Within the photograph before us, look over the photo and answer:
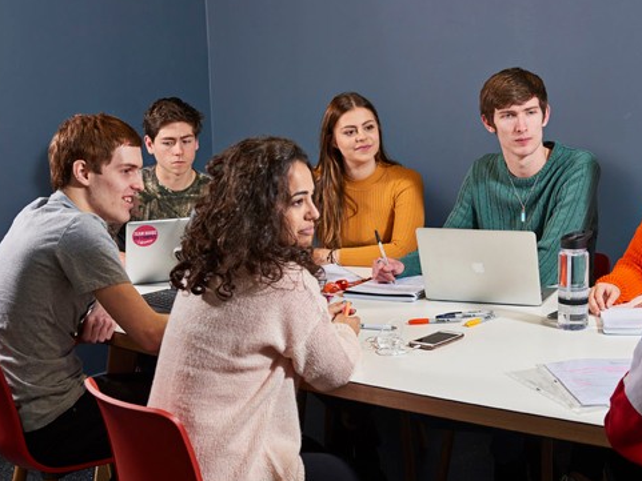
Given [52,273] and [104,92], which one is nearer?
[52,273]

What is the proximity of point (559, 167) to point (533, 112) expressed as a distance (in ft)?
0.67

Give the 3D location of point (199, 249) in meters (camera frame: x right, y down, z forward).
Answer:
(-0.23, 0.02, 1.86)

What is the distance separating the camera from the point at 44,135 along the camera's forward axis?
405 cm

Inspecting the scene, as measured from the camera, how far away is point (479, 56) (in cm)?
385

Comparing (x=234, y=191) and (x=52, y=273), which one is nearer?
(x=234, y=191)

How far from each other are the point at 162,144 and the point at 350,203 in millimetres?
754

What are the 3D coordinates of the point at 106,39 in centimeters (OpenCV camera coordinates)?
(-91, -85, 427)

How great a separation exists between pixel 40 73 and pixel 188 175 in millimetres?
743

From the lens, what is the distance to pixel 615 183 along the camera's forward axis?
3.57 meters

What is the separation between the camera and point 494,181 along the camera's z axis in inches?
132

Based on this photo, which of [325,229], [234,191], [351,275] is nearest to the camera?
[234,191]

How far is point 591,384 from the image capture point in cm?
187

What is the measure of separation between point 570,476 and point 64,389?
4.39ft

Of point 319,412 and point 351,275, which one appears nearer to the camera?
point 351,275

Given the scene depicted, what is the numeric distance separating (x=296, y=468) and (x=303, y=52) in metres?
2.87

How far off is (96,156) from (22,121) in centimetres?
163

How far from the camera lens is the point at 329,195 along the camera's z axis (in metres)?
3.67

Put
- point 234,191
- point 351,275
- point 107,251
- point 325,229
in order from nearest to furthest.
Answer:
point 234,191
point 107,251
point 351,275
point 325,229

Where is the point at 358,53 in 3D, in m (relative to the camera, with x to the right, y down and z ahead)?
(0.16, -0.80, 4.24)

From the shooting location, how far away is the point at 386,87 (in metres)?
4.17

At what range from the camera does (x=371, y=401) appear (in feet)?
6.48

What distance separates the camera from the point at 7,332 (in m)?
2.37
